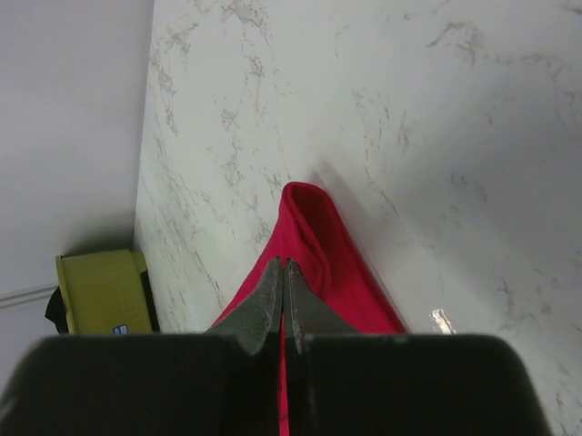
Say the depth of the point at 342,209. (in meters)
Seen from the camera, the point at 342,209 lies at a depth of 0.190 m.
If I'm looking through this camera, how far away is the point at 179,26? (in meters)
The estimated depth of the point at 179,26 from the camera is 0.353 m.
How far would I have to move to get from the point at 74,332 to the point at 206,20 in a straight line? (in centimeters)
The real-world distance between the point at 74,332 and the point at 206,20 is approximately 64.9 cm.
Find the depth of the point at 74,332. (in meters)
Relative to the camera, the point at 74,332 sits at a depth of 0.682 m.
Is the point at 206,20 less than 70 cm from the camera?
yes
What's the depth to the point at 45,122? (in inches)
The distance between the lens and the point at 45,122 is 20.0 in.
